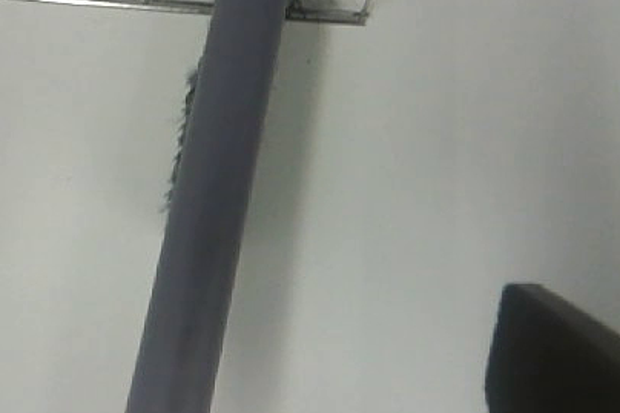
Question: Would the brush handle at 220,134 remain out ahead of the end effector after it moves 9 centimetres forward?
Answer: yes

